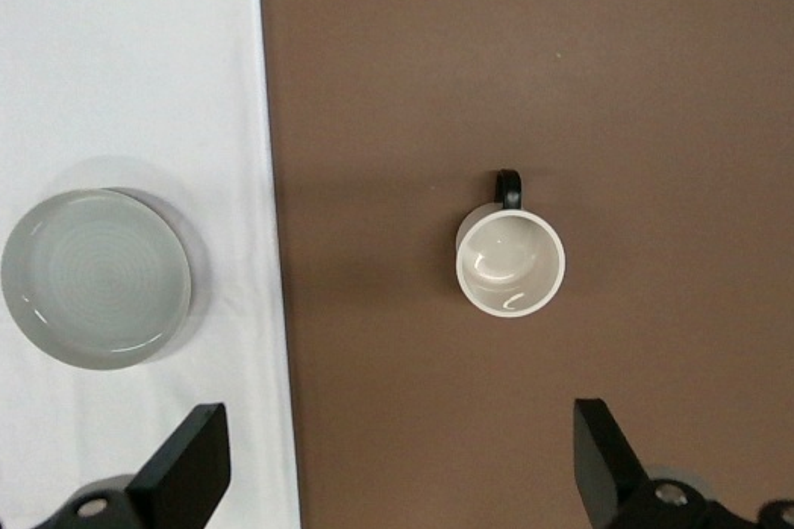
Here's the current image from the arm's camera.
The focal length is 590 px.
Question: Left/right offset of the white mug with respect to the end effector?
Answer: Right by 82 mm

Question: Advance the TCP 700 mm along its approach direction: would it remain short of the white mug?
Answer: No

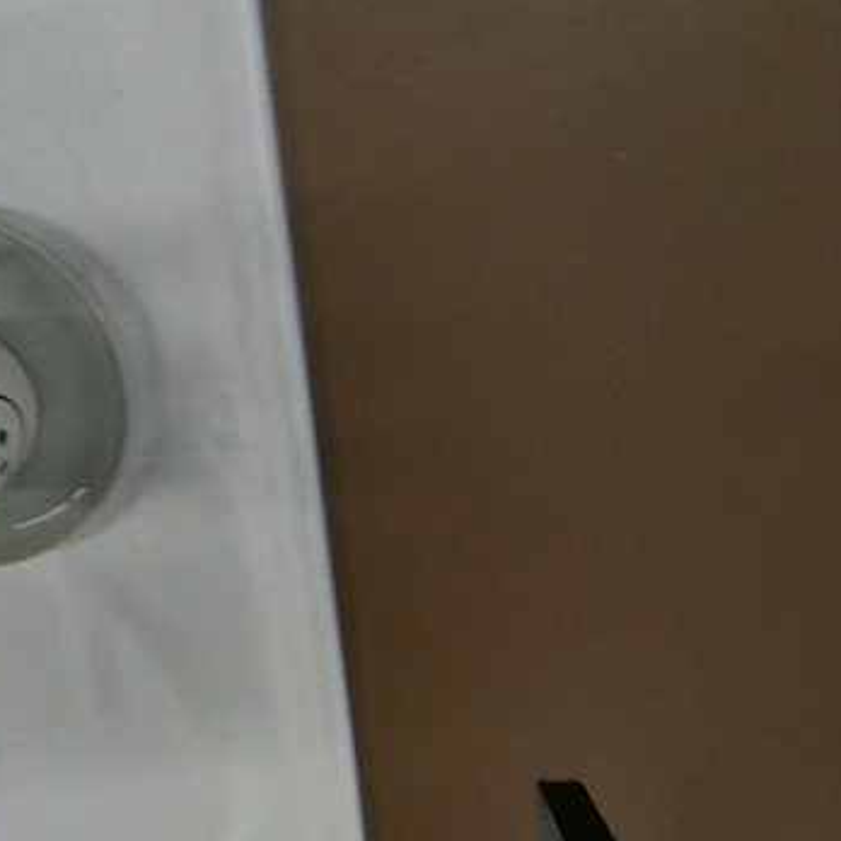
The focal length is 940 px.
Question: Left/right offset of the gray plate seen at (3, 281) with respect to the end effector?
Answer: Left by 141 mm

Question: Advance the TCP 600 mm along its approach direction: would it remain short of the gray plate?
Answer: No

